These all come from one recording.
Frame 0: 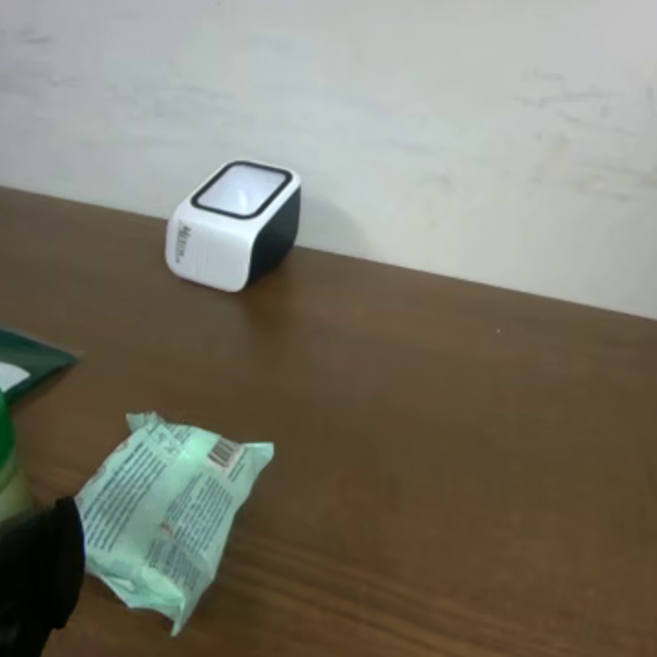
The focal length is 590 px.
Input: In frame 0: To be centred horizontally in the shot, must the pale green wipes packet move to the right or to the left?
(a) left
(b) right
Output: (b) right
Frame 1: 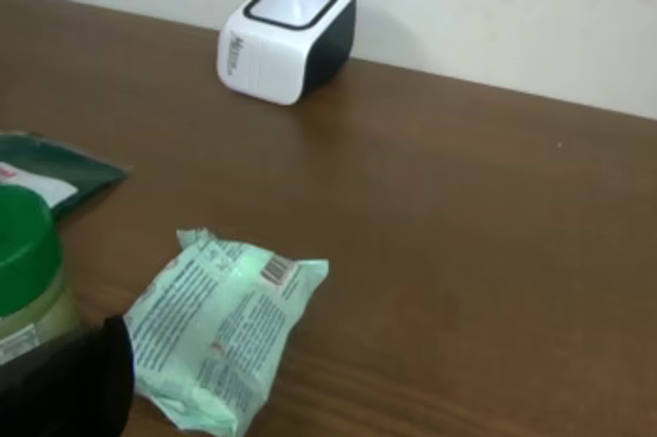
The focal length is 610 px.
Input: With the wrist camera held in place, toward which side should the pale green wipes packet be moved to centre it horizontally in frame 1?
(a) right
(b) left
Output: (a) right
